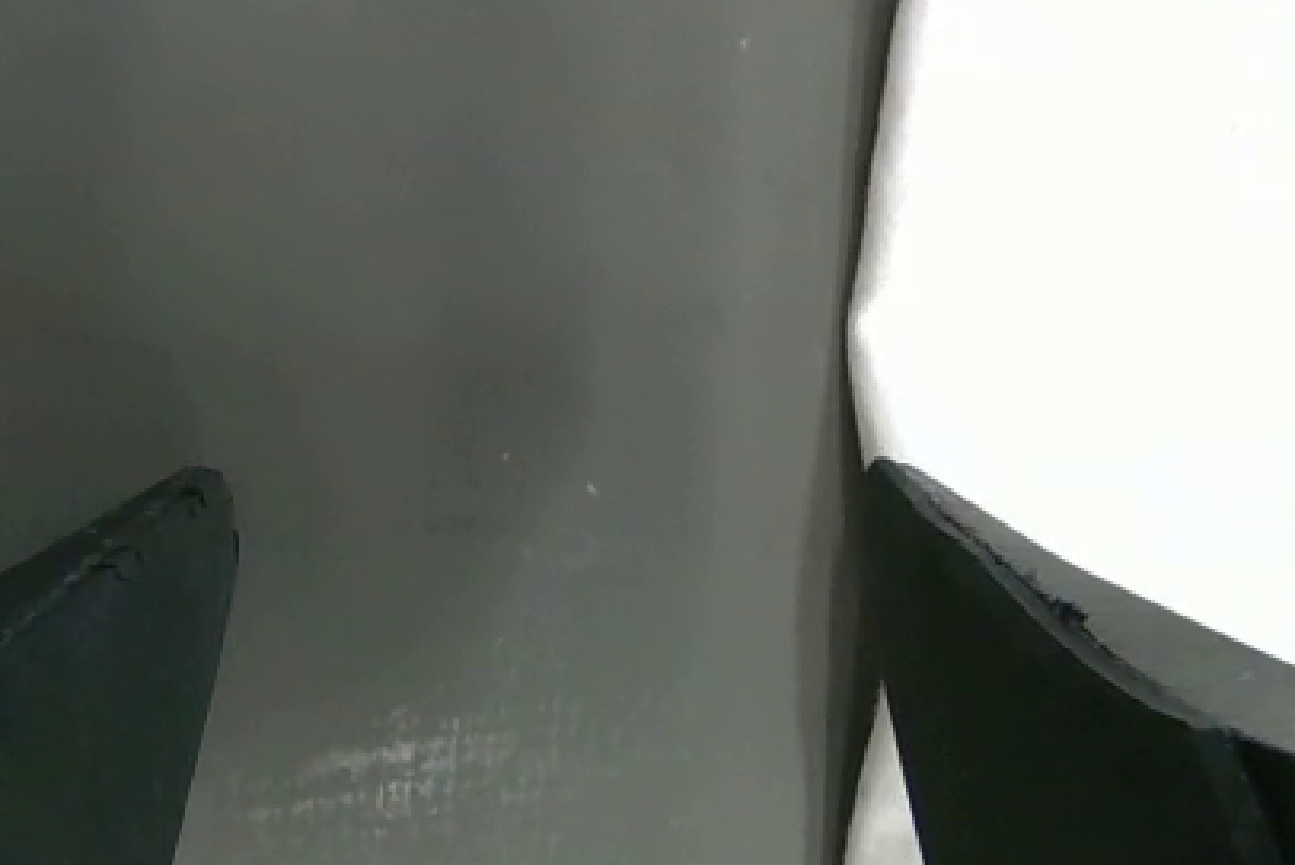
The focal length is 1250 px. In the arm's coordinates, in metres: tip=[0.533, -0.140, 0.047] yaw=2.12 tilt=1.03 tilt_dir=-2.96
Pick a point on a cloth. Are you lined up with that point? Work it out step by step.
Cloth: pixel (1200, 221)
Going straight down, the gripper lands at: (457, 487)
Offset right in the picture ≈ 0.135 m
Offset up in the picture ≈ 0.043 m
Picture right, in the arm's axes = (cos(yaw), sin(yaw)) = (cos(2.12), sin(2.12)) = (-0.522, 0.853)
Picture up, in the arm's axes = (-sin(yaw), cos(yaw)) = (-0.853, -0.522)
Move = offset right × picture right + offset up × picture up = 0.135 × (-0.522, 0.853) + 0.043 × (-0.853, -0.522) = (-0.107, 0.093) m
Goal = tip + move = (0.533, -0.140) + (-0.107, 0.093) = (0.426, -0.047) m
Length of the move = √((-0.107)² + 0.093²) = 0.142 m
Lined up (within 0.02 m)? 0.142 ≥ 0.02, so no
